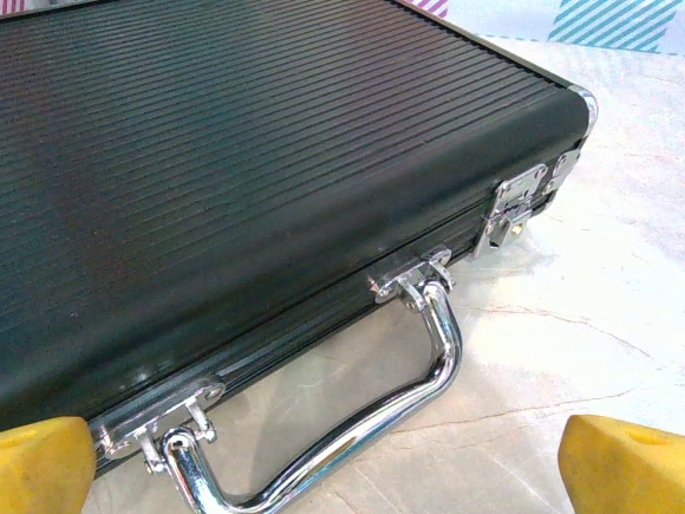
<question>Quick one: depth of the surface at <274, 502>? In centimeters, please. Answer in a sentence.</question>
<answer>The z-distance from the camera to the surface at <274, 502> is 13 cm.</answer>
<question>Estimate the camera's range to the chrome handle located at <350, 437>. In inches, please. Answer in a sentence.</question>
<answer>The distance between the lens and the chrome handle located at <350, 437> is 6 in.</answer>
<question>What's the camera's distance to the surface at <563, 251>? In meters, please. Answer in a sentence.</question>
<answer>Along the camera's viewing axis, the surface at <563, 251> is 0.22 m out.</answer>
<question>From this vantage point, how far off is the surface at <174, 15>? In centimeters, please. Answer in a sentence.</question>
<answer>The camera sees the surface at <174, 15> at a depth of 22 cm.</answer>
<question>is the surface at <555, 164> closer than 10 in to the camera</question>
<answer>Yes</answer>
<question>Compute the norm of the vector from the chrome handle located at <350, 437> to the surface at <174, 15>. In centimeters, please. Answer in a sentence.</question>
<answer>The surface at <174, 15> lies at a distance from the chrome handle located at <350, 437> of about 20 cm.</answer>
